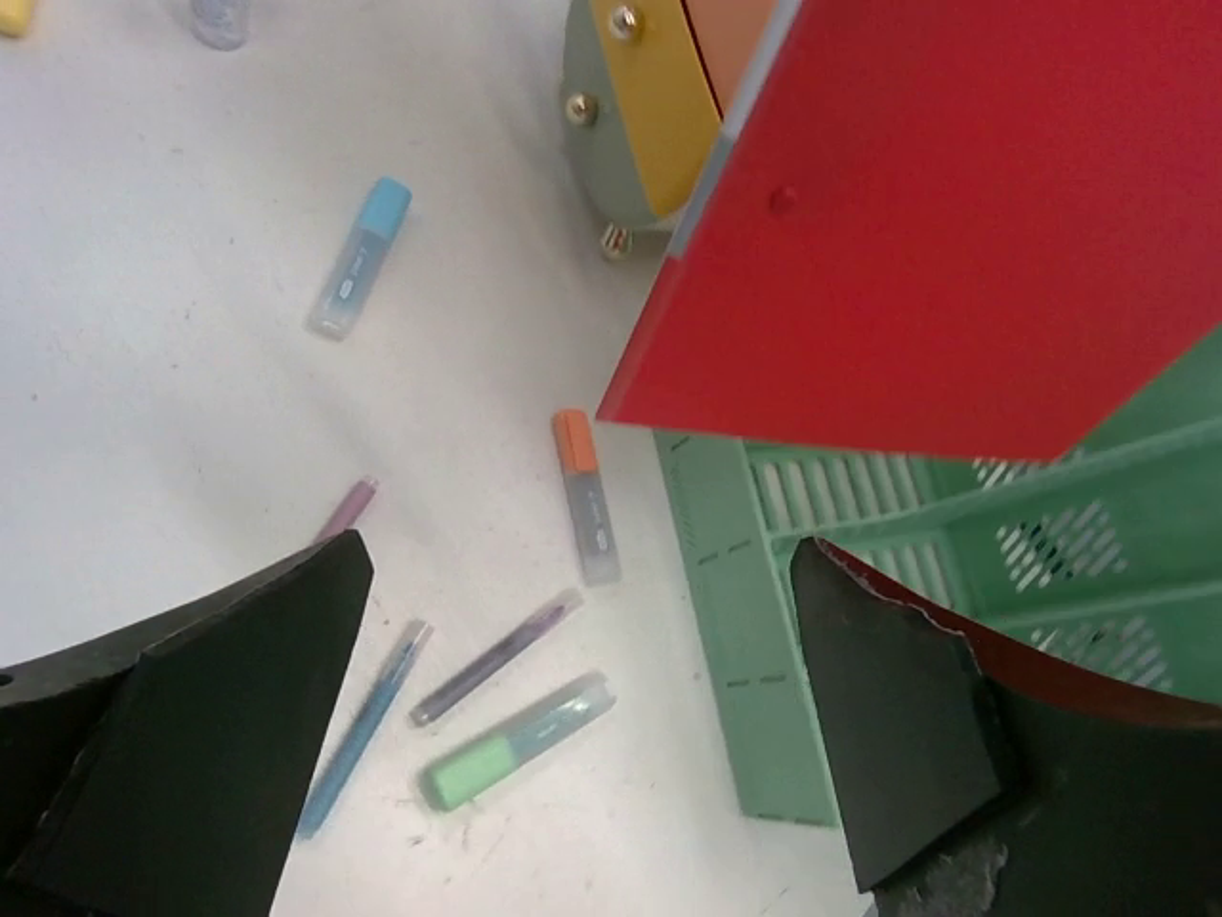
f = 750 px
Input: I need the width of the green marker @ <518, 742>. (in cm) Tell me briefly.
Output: Around 2.7 cm across.
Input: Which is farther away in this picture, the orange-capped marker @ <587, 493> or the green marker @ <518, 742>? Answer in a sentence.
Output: That's the orange-capped marker.
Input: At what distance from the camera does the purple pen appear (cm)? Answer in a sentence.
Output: That's 43.4 cm.
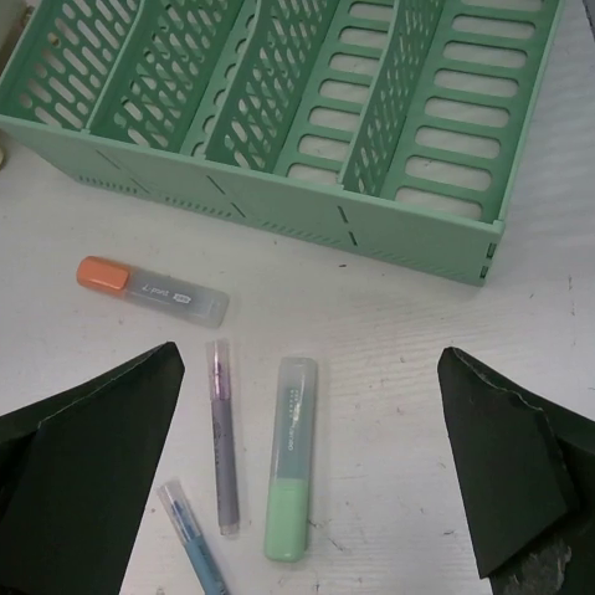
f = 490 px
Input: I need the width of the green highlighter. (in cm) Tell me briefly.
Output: Around 2.4 cm across.
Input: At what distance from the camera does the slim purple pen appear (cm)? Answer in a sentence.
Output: That's 31.1 cm.
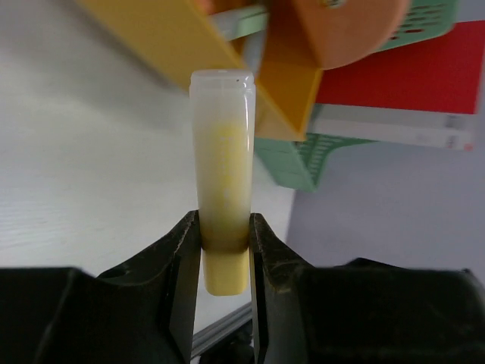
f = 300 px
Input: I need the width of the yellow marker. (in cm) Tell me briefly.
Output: Around 2.3 cm across.
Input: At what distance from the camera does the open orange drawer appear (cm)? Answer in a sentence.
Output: That's 18.8 cm.
